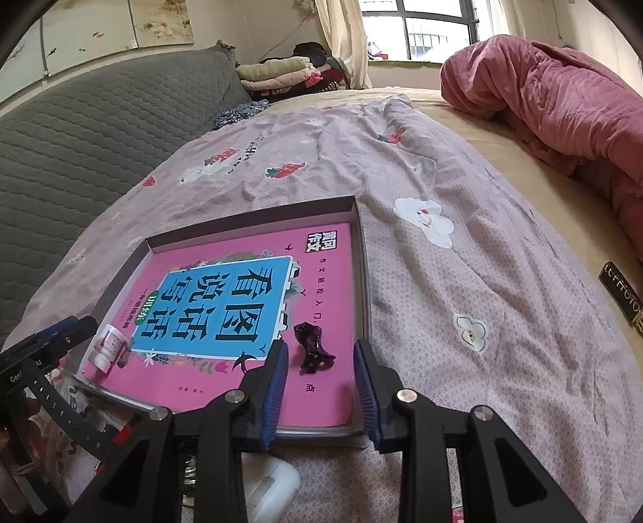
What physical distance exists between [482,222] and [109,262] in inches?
21.80

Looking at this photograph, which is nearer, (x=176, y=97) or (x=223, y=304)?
(x=223, y=304)

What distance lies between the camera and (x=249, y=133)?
0.71 metres

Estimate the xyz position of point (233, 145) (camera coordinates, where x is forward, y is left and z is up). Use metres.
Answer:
(0.660, 0.252, 0.337)

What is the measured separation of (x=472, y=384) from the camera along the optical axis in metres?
0.14

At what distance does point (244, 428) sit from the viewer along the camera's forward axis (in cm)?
6.4

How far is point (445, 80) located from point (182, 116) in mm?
1131

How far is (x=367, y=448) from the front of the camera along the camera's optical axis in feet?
0.38

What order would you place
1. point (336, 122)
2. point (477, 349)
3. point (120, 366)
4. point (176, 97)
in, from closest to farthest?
point (477, 349), point (120, 366), point (336, 122), point (176, 97)

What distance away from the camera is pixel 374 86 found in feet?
7.28

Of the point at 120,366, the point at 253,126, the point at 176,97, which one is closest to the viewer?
the point at 120,366

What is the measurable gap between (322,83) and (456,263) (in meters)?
1.86

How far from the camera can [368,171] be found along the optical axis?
1.239 ft

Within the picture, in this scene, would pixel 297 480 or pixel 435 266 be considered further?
pixel 435 266

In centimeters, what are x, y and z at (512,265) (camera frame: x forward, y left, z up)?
(18.1, -16.6, 0.0)

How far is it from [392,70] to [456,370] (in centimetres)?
293.1

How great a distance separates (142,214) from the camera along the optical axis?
0.46m

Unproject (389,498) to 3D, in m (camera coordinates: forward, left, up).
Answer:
(0.086, -0.035, -0.119)

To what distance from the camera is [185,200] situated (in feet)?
1.48

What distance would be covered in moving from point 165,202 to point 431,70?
9.323 feet

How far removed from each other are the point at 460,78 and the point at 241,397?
0.94 m

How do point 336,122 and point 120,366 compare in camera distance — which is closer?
point 120,366

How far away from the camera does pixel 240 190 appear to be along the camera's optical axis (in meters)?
0.41
